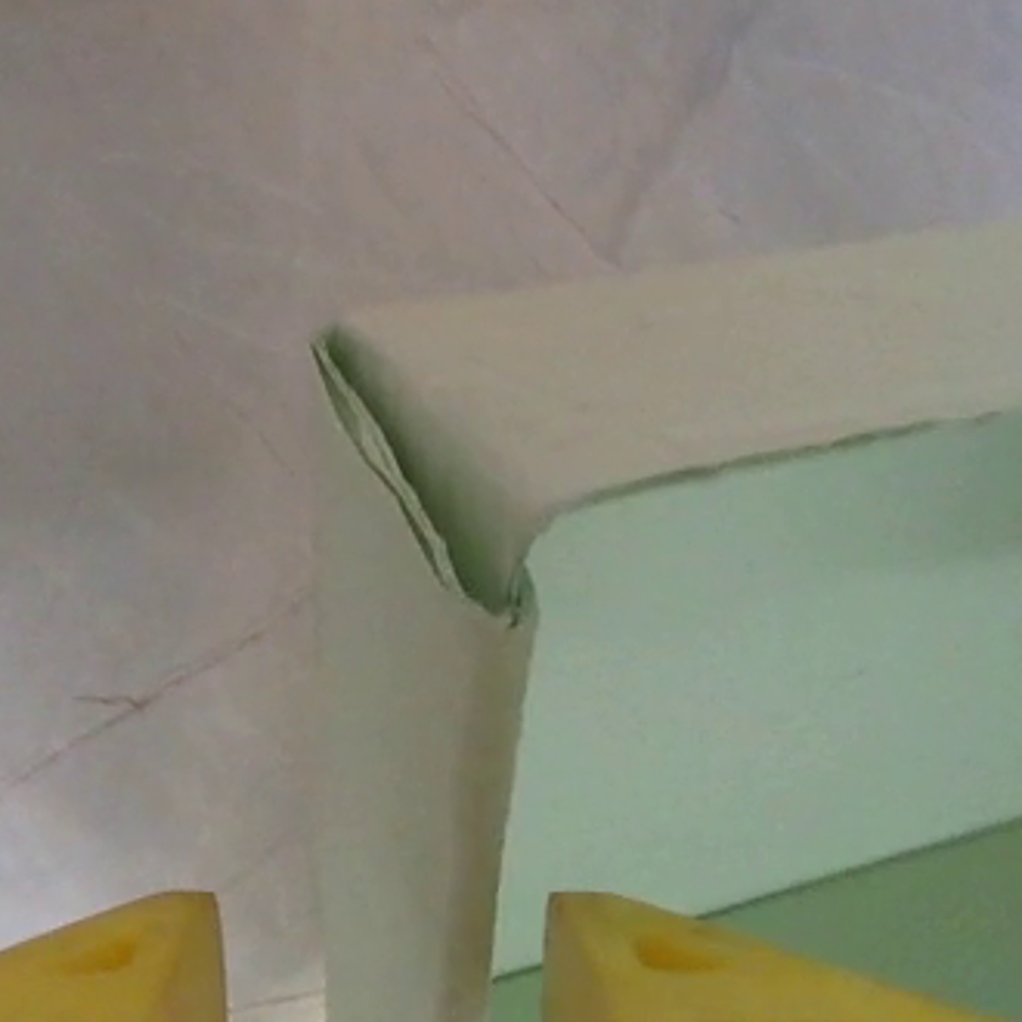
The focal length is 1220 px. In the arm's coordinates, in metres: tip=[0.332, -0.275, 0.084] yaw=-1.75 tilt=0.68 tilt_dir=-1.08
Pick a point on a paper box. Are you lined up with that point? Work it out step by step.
Paper box: pixel (850, 602)
Where the gripper would land if lowered vertically: (386, 959)
Offset right in the image ≈ 0.078 m
Offset up in the image ≈ 0.019 m
Image right, in the arm's axes = (cos(yaw), sin(yaw)) = (cos(-1.75), sin(-1.75)) = (-0.178, -0.984)
Image up, in the arm's axes = (-sin(yaw), cos(yaw)) = (0.984, -0.178)
Move = offset right * image right + offset up * image up = 0.078 * (-0.178, -0.984) + 0.019 * (0.984, -0.178) = (0.005, -0.080) m
Target = tip + move = (0.332, -0.275) + (0.005, -0.080) = (0.337, -0.355) m
Distance to move = sqrt(0.005^2 + (-0.080)^2) = 0.080 m
Lined up (within 0.02 m)? 0.080 >= 0.02, so no
